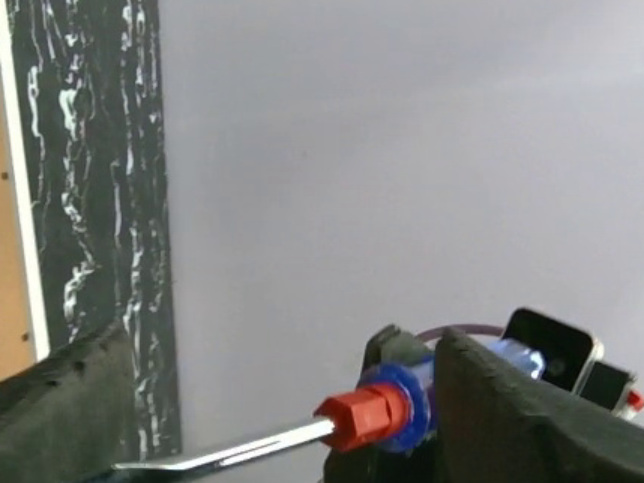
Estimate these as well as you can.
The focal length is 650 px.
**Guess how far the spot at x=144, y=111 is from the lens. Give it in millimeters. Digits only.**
688

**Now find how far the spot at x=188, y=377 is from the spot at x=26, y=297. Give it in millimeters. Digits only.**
367

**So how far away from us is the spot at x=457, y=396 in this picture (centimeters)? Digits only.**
13.0

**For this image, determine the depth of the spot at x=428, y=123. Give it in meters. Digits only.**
0.768

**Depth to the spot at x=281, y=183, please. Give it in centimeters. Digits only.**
77.8

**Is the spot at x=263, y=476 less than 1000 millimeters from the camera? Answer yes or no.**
yes

